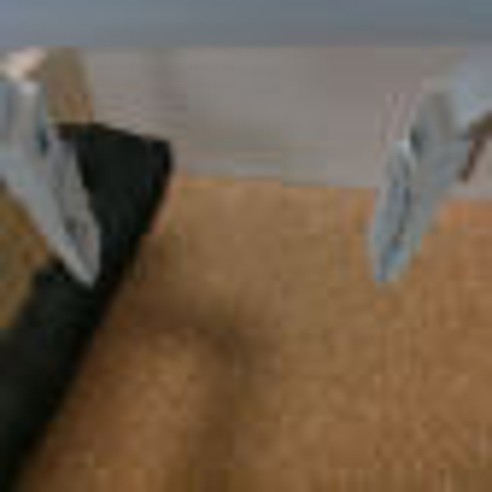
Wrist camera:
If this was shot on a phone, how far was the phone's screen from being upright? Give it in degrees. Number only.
46
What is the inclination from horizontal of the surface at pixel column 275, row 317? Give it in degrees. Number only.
0
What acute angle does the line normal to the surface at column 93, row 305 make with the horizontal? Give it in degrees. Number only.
28
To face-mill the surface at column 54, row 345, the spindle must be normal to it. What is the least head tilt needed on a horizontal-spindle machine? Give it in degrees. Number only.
51
